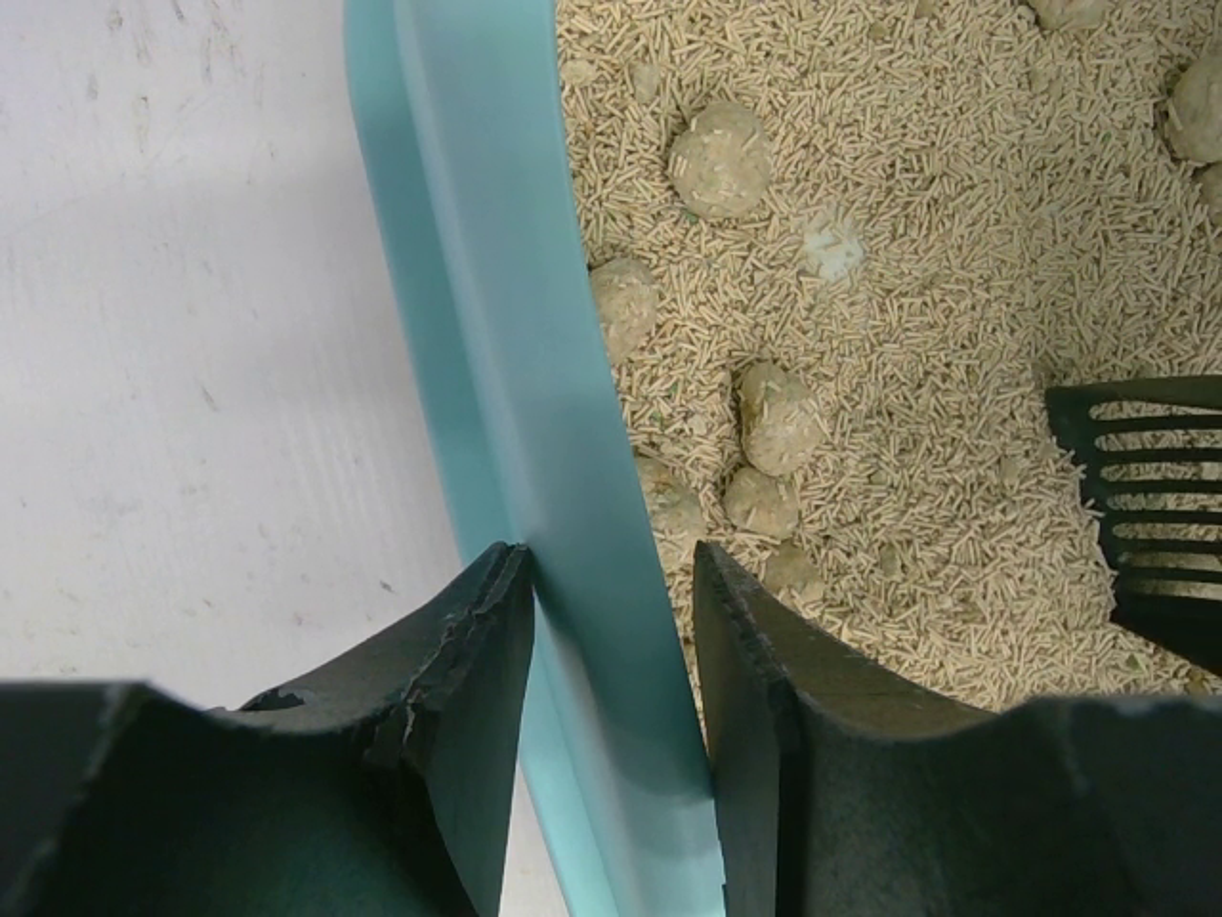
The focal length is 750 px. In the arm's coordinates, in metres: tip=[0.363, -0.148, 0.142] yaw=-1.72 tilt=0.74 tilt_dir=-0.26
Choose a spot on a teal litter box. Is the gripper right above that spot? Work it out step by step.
Teal litter box: at (455, 85)
Spot straight below the gripper: (612, 556)
Gap right in the image ≈ -0.026 m
Gap up in the image ≈ 0.078 m
Image right, in the arm's axes = (cos(yaw), sin(yaw)) = (cos(-1.72), sin(-1.72)) = (-0.149, -0.989)
Image up, in the arm's axes = (-sin(yaw), cos(yaw)) = (0.989, -0.149)
Move = gap right × image right + gap up × image up = -0.026 × (-0.149, -0.989) + 0.078 × (0.989, -0.149) = (0.081, 0.014) m
New position = tip + move = (0.363, -0.148) + (0.081, 0.014) = (0.444, -0.134) m
Distance to move = √(0.081² + 0.014²) = 0.082 m
Lined up (within 0.02 m)? 0.082 ≥ 0.02, so no
